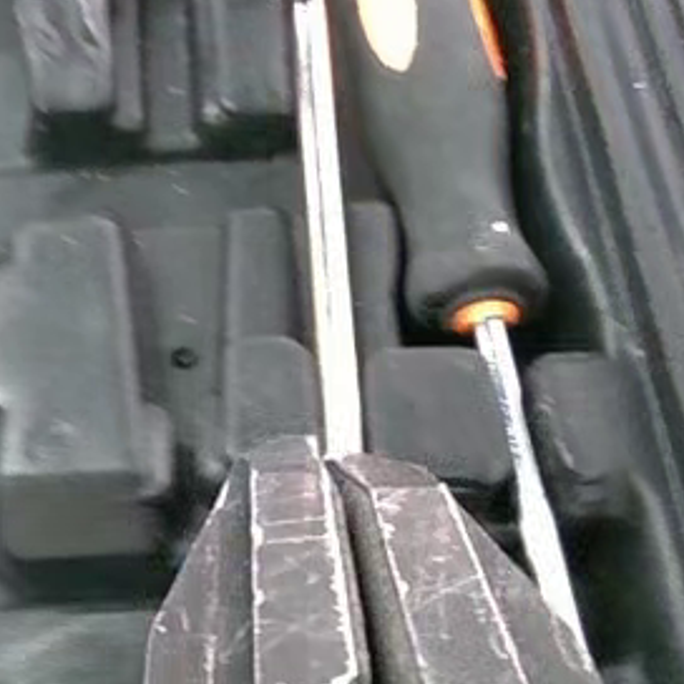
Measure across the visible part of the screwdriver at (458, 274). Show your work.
True size ≈ 1.9 cm
Opposite edges: (403, 289), (535, 255)
Size in pixels = √((535 - 403)² + (289 - 255)²) = 136 px
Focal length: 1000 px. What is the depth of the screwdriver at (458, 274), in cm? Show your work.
Depth = focal length × true size / size in pixels = 1000 × 1.9 / 136 = 14.0 cm
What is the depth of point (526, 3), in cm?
16.0
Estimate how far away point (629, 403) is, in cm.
12.8
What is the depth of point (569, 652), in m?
0.068
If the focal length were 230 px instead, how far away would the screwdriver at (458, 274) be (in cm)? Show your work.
Depth = focal length × true size / size in pixels = 230 × 1.9 / 136 = 3.2 cm
